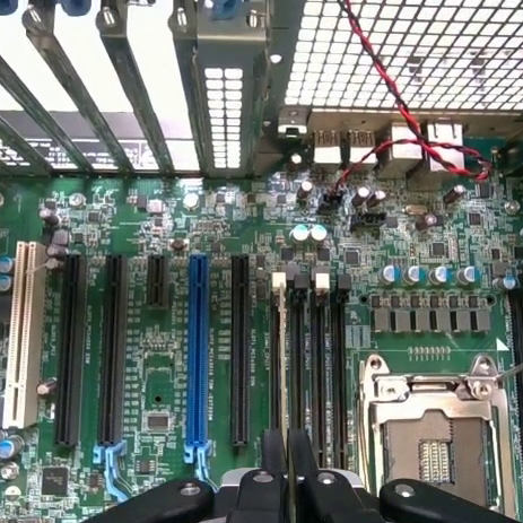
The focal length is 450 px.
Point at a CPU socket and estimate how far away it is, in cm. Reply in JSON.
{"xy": [434, 442], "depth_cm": 21.8}
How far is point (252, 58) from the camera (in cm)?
13.6
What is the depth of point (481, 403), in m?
0.217
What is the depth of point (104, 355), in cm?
21.2
